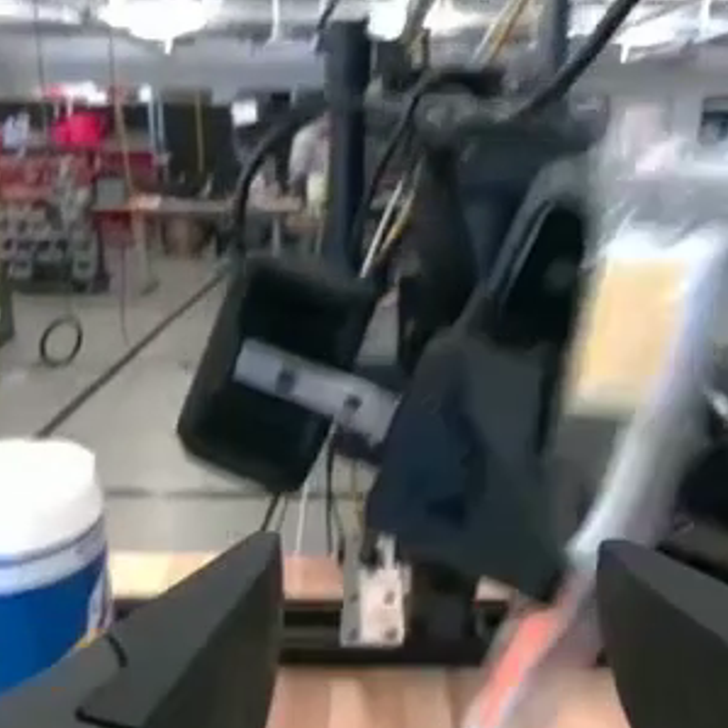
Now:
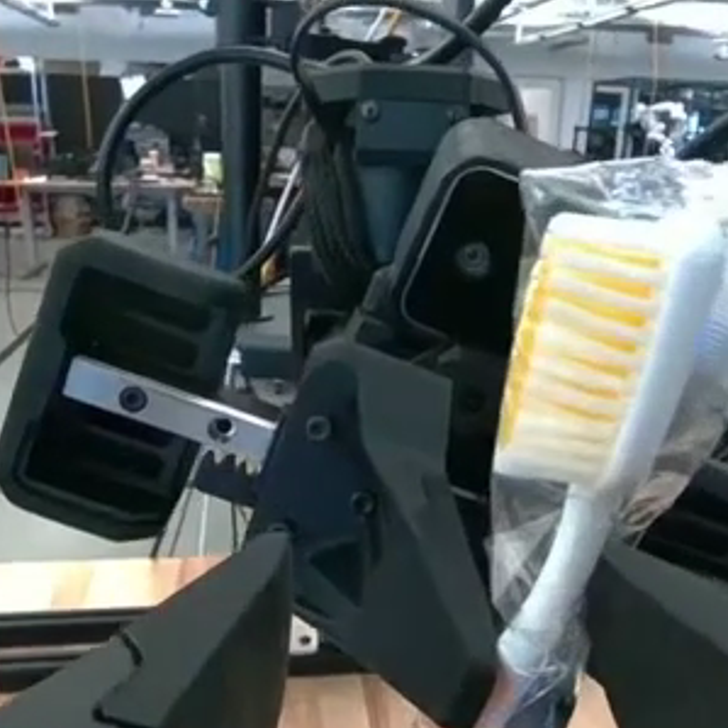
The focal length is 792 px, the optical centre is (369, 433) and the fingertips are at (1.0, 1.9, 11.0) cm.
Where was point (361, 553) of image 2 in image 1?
[466, 499]
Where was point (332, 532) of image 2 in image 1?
[441, 485]
